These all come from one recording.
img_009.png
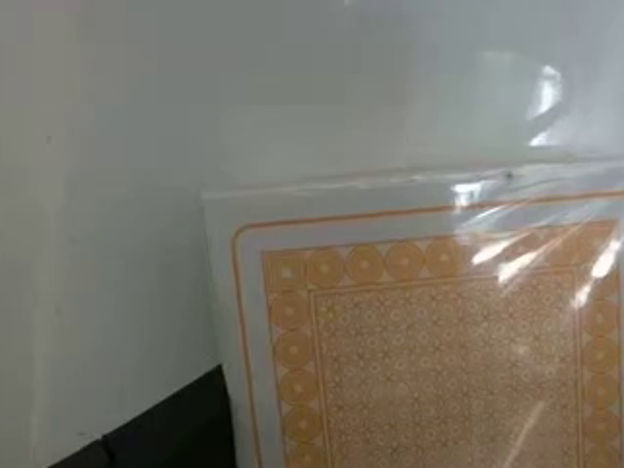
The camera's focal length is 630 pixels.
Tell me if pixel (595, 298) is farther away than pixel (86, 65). no
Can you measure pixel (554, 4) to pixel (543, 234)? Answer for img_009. 1.5 in
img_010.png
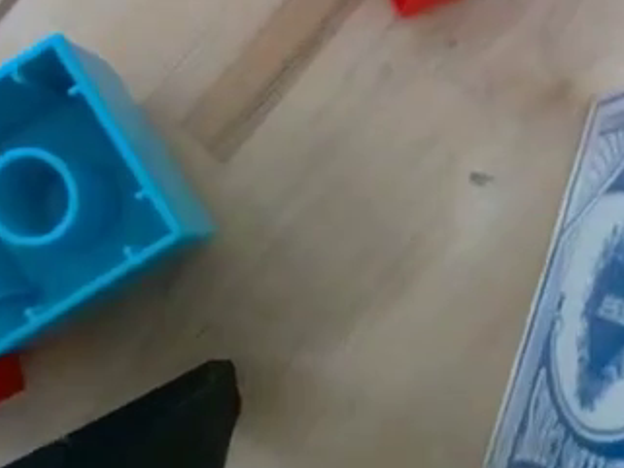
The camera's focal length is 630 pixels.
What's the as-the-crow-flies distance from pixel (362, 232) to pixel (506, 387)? 1.4 in
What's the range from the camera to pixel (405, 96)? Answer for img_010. 4.1 in
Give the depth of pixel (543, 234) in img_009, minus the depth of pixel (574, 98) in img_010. -0.9 in
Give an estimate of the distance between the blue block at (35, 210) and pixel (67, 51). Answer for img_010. 0.9 in
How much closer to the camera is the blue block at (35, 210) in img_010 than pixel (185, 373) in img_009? 0.9 in
